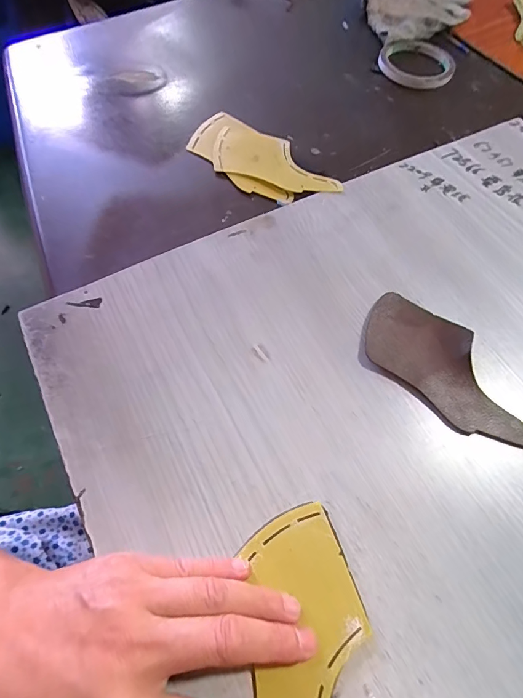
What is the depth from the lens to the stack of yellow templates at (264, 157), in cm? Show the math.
Opposite edges: (220, 112), (333, 192)
Actual size across the line of sight ~ 14.1 cm
Apparent size = sqrt((333 - 220)**2 + (192 - 112)**2) = 138 px
Focal length ~ 390 px
Distance from the camera = focal length * actual size / apparent size = 390 * 14.1 / 138 = 39.8 cm
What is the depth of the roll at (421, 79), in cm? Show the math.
Opposite edges: (377, 64), (455, 66)
Actual size across the line of sight ~ 9.9 cm
Apparent size = sqrt((455 - 377)**2 + (66 - 64)**2) = 78 px
Distance from the camera = focal length * actual size / apparent size = 390 * 9.9 / 78 = 49.5 cm
